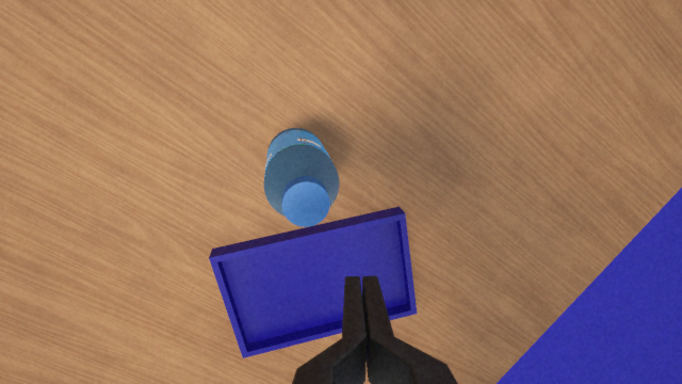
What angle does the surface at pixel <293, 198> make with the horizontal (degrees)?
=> 0 deg
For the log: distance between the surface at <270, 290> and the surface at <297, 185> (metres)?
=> 0.204 m
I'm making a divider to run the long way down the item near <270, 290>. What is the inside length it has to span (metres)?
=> 0.185 m
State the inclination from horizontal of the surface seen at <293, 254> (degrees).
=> 0 deg
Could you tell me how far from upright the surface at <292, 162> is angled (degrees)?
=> 29 deg
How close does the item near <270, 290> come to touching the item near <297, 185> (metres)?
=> 0.048 m
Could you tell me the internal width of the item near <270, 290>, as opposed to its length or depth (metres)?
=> 0.113 m
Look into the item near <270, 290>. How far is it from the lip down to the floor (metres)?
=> 0.013 m
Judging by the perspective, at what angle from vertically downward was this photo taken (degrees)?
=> 21 deg
